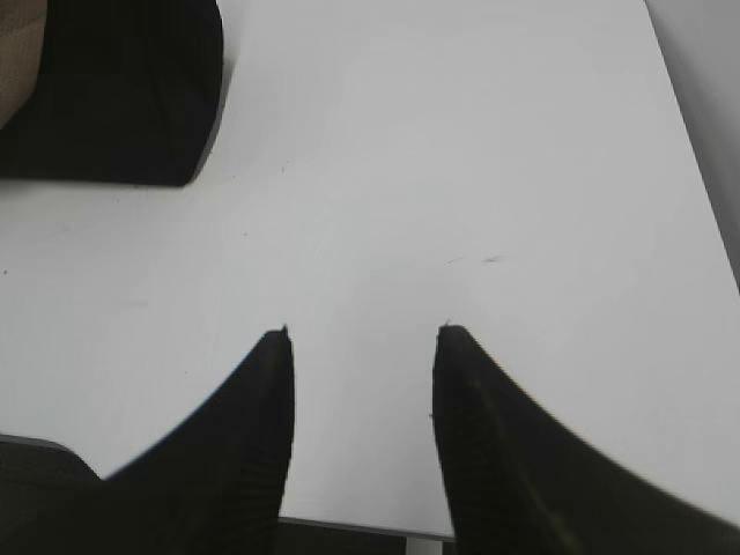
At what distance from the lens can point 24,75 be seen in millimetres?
325

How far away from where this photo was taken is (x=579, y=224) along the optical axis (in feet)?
1.299

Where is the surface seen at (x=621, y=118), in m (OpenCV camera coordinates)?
(0.199, -0.110, 0.457)

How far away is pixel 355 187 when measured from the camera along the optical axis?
0.406m

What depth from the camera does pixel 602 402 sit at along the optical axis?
0.327 meters

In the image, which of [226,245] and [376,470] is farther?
[226,245]

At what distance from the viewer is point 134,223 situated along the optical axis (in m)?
0.380

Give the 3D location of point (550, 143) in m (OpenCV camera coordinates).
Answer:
(0.137, -0.087, 0.438)

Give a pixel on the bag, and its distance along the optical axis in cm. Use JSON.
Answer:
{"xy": [117, 94], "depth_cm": 34.9}

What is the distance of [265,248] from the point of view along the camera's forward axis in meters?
0.375

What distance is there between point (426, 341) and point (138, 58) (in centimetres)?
23.7

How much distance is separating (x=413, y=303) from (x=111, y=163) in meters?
0.227

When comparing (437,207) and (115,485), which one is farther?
(437,207)

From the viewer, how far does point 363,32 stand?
502mm

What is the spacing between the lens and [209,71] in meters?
0.395

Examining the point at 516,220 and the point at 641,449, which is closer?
the point at 641,449

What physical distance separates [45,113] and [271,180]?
0.474ft

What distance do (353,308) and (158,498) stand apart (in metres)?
0.290
